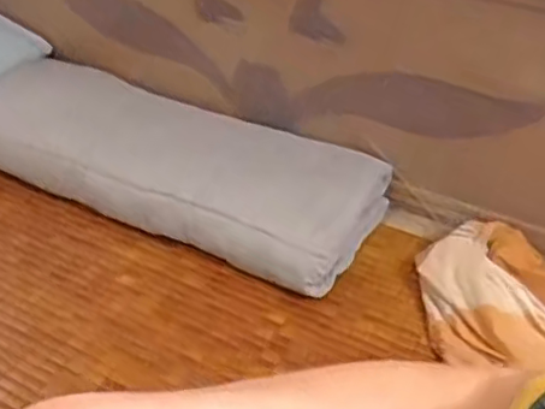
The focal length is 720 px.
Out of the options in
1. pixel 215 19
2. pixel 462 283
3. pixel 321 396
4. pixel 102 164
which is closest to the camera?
pixel 321 396

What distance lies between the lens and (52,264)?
146.4 cm

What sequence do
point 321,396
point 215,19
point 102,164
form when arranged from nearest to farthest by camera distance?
1. point 321,396
2. point 102,164
3. point 215,19

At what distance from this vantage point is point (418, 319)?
1321 millimetres

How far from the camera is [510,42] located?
1.334 meters

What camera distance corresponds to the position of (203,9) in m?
1.646

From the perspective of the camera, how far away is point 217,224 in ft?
4.682

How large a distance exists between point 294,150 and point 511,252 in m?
0.507

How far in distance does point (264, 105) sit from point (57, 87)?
0.514 m

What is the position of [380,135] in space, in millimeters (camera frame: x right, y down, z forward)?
(223, -142, 1480)

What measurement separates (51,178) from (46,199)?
2.24 inches

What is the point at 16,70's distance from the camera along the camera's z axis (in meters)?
1.779

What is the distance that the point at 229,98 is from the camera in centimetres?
180.0

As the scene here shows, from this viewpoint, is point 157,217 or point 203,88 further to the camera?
point 203,88

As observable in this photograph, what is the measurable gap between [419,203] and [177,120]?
0.590 m

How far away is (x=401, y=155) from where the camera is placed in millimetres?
1495

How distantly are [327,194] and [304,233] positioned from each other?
0.825 ft

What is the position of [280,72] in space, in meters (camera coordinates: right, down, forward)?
(0.019, -0.305, 1.663)

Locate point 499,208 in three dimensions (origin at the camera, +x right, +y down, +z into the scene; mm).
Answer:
(474, 9, 1499)

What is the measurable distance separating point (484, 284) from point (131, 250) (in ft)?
2.304

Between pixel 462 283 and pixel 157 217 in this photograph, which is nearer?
pixel 462 283

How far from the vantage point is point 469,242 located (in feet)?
4.425

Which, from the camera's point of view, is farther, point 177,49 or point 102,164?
point 177,49
